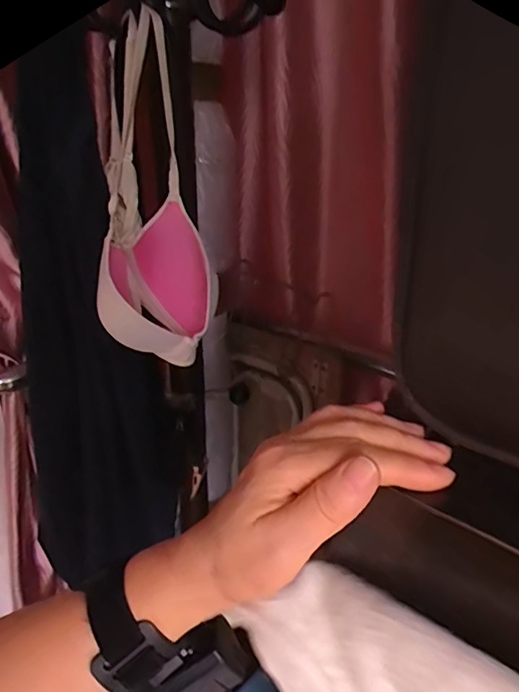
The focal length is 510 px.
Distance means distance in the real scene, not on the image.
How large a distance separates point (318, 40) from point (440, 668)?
806mm

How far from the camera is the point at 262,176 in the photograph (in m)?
0.884

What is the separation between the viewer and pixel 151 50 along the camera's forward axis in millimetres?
483

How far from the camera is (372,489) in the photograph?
0.710 ft

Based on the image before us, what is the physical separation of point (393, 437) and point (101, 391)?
561mm

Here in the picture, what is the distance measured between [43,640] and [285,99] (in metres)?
0.790

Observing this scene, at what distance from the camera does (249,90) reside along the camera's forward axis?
0.897 metres

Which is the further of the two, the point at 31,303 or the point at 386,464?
the point at 31,303

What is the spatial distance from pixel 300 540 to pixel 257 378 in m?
0.718

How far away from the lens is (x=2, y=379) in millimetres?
743

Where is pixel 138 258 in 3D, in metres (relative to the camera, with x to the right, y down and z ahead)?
(-0.136, -0.098, 0.572)

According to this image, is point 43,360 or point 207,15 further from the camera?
point 43,360

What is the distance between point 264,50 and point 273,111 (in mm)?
85

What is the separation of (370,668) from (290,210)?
2.419 ft

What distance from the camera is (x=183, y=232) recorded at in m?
0.583

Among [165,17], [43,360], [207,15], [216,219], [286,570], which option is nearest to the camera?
[286,570]

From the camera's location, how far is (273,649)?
26.0 cm

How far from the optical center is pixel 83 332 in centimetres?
66.6

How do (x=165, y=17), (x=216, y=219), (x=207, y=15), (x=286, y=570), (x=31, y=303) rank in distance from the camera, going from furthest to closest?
1. (x=216, y=219)
2. (x=31, y=303)
3. (x=207, y=15)
4. (x=165, y=17)
5. (x=286, y=570)

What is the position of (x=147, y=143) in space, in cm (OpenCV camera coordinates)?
(-12.4, -22.3, 56.5)

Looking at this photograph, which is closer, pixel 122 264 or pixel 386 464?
pixel 386 464

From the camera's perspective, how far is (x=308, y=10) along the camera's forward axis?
75.1 cm

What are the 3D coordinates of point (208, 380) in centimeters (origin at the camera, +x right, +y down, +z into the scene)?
(-9.4, 6.5, 93.8)
